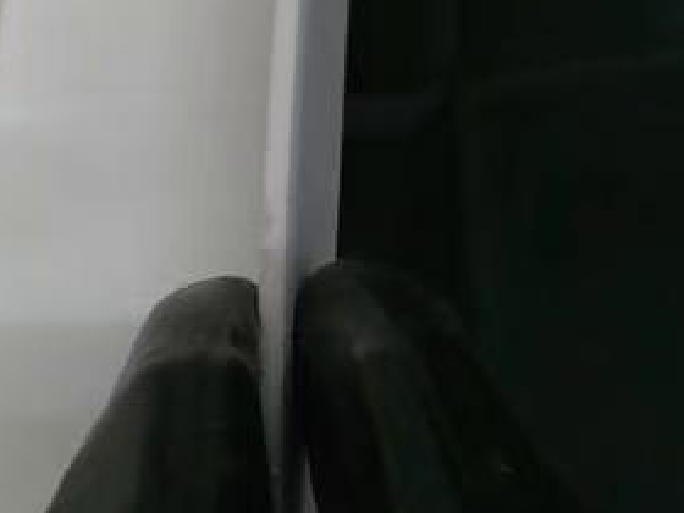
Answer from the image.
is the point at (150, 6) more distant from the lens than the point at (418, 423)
yes
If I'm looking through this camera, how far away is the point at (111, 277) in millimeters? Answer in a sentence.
It's about 137 mm away.
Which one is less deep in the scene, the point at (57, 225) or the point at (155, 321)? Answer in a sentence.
The point at (155, 321) sits closer.
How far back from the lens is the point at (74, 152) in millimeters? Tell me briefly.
Looks like 145 mm.
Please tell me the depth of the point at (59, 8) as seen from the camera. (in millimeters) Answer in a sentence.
The point at (59, 8) sits about 154 mm away.
